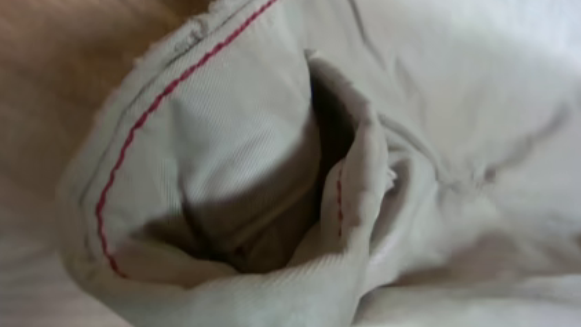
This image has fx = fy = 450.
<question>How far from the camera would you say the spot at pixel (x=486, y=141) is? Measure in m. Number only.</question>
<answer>0.373</answer>
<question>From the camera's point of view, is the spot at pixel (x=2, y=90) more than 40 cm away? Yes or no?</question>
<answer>No.</answer>
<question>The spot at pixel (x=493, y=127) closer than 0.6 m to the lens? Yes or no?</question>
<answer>Yes.</answer>
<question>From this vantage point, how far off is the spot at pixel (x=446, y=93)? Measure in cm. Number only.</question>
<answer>35.4</answer>
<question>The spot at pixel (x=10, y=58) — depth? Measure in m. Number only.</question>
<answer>0.240</answer>
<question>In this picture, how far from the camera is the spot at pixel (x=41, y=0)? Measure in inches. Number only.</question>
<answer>9.5</answer>
